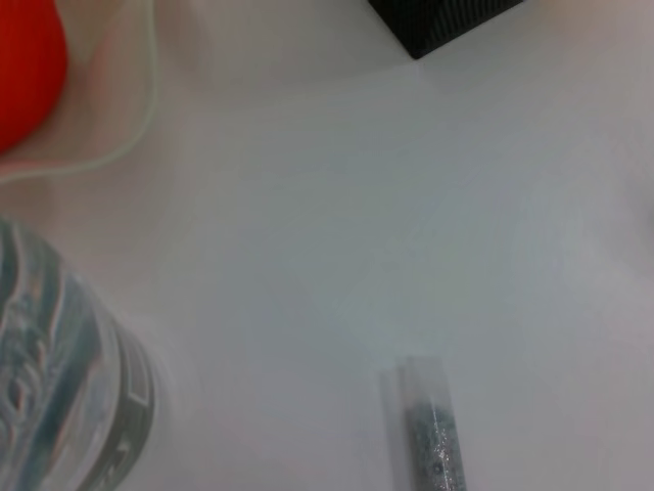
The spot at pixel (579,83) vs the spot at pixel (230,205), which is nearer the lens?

It looks like the spot at pixel (230,205) is nearer.

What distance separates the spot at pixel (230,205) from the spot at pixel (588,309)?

Approximately 133 mm.

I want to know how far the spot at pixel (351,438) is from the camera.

I'd say 200 mm.

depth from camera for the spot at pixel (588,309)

Somewhere near 225 mm.

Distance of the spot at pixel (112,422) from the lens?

It's about 120 mm away.

